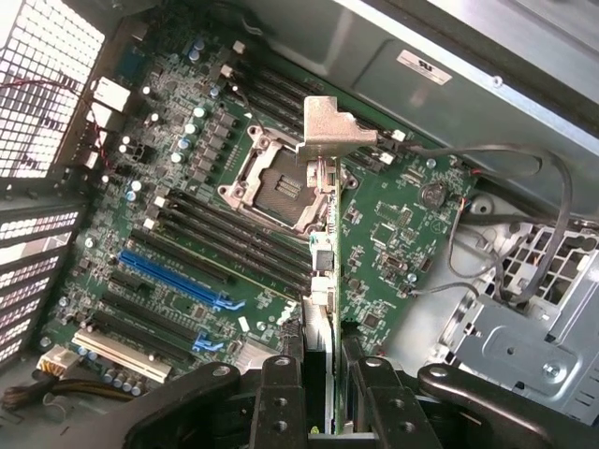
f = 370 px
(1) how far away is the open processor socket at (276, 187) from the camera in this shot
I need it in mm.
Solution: 310mm
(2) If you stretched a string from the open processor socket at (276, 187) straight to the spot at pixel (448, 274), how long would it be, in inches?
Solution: 7.0in
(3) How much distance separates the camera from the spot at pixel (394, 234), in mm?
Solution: 322mm
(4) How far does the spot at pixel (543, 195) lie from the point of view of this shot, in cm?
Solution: 29.7cm
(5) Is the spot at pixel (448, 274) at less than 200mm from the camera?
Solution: Nope
